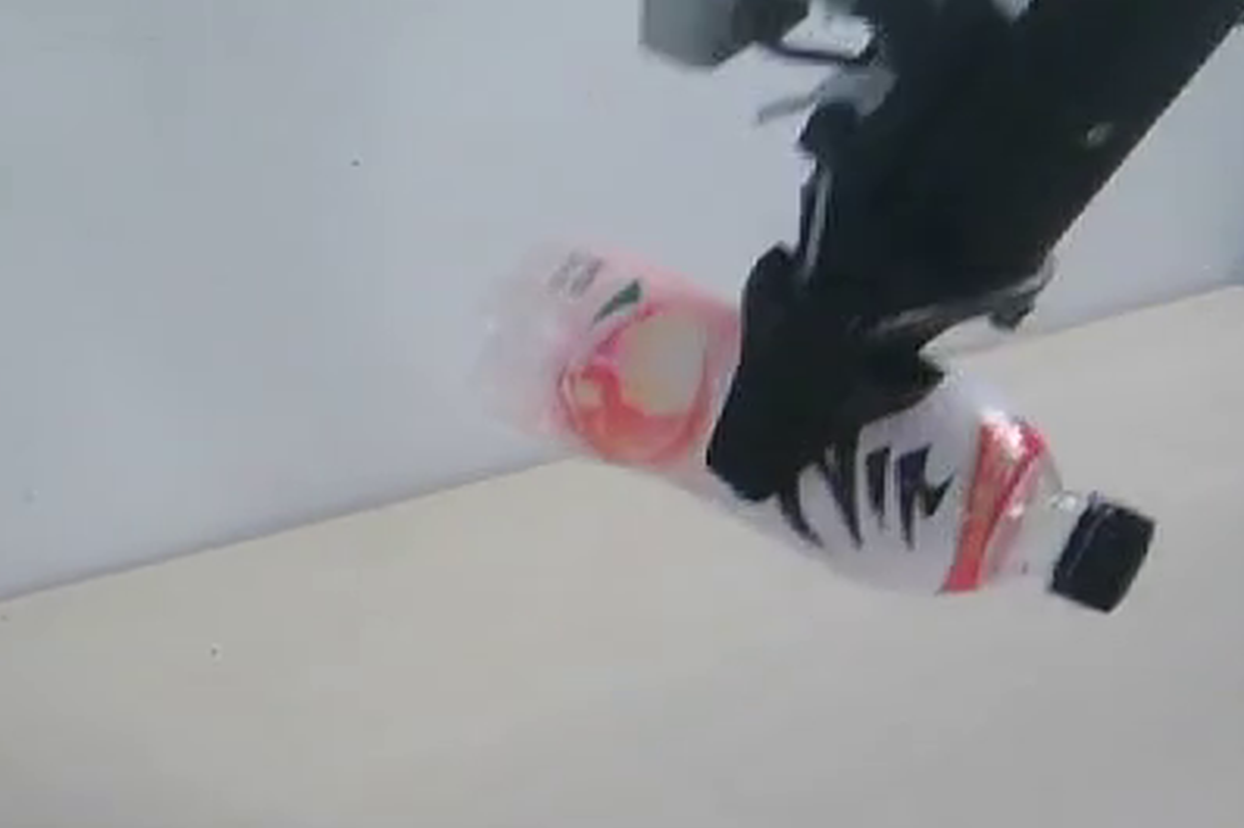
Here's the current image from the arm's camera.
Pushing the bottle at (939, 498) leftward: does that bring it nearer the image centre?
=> yes
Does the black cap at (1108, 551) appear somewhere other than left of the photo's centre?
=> yes
